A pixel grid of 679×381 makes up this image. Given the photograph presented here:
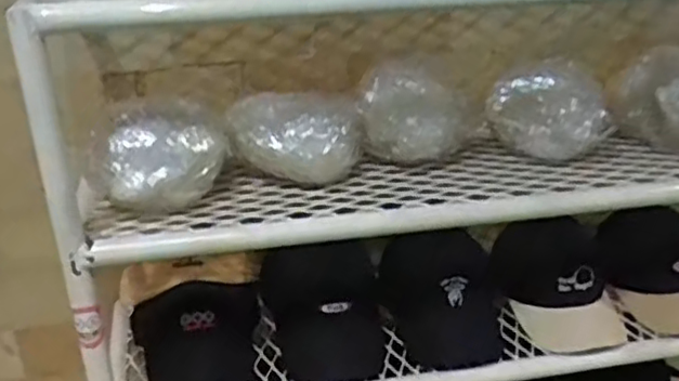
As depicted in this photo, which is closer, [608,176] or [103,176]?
[103,176]

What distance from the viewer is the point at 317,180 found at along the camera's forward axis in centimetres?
87.8

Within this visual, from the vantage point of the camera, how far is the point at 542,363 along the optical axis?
102.5cm

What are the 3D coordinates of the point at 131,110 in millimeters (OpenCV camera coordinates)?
(-238, -91, 805)

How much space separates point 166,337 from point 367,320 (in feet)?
0.960

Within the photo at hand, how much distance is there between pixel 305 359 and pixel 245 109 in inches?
16.61

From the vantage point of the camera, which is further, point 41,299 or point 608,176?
point 41,299

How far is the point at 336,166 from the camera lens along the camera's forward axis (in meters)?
0.870

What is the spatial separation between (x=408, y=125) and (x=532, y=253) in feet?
1.180

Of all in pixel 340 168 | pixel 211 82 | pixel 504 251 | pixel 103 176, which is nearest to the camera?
pixel 103 176

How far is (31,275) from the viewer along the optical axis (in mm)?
1081

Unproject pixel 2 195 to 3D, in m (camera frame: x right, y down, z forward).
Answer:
(-0.474, 0.007, 0.989)

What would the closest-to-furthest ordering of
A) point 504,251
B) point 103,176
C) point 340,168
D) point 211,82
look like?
point 103,176
point 340,168
point 211,82
point 504,251

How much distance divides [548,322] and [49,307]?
776 millimetres

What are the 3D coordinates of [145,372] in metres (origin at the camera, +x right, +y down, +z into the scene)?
(-0.272, 0.256, 0.986)

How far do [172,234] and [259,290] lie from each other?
0.291 metres

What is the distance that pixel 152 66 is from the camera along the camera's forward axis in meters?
0.993

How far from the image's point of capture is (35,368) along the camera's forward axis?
117.4 centimetres

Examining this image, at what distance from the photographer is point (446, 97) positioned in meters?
0.967

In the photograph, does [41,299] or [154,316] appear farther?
[41,299]

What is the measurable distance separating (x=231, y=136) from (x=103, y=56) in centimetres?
24.7

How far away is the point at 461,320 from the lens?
1.105m

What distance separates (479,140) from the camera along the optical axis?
3.310ft
